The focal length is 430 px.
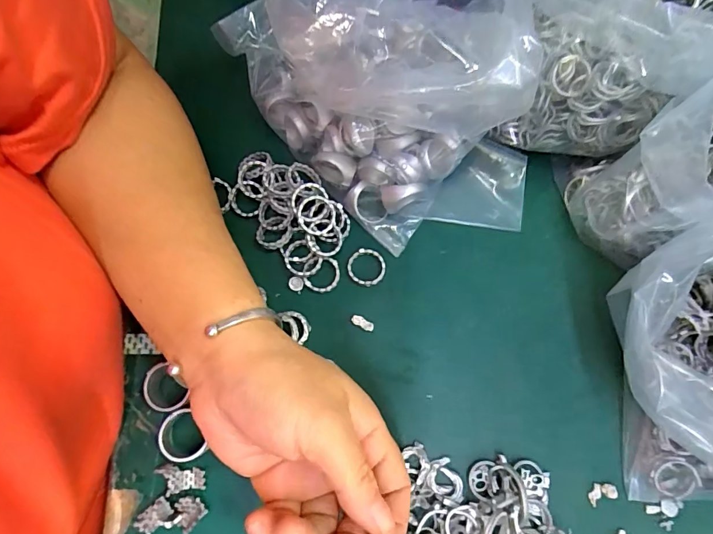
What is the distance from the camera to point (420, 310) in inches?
10.70

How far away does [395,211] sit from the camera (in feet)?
0.923

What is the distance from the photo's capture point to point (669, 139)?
0.209 metres

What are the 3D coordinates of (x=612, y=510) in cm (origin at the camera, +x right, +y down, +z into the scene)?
(14.2, 13.5, 23.6)

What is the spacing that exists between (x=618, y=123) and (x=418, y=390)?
19.0cm

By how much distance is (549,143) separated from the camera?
0.867ft

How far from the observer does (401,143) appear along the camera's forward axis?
0.910 ft

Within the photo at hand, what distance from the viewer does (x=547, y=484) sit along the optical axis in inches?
9.40

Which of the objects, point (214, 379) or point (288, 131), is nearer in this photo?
point (214, 379)

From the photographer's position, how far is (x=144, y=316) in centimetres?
22.1

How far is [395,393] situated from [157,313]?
0.456ft

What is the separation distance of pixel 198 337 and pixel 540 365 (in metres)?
0.196

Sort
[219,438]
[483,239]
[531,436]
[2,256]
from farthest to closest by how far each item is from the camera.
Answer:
[483,239] → [531,436] → [219,438] → [2,256]

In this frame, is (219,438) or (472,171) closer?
(219,438)

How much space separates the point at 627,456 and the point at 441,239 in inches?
6.49

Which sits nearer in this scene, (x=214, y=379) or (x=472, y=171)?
(x=214, y=379)

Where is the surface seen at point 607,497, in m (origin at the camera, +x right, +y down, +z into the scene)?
(0.140, 0.128, 0.238)

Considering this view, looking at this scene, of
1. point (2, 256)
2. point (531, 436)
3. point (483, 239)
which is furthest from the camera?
point (483, 239)

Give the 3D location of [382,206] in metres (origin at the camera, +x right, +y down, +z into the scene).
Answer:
(0.017, -0.038, 0.274)

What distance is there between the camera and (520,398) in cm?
25.7

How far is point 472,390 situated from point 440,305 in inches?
2.14

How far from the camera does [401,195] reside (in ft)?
0.882

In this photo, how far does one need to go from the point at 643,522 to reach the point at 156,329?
278 millimetres
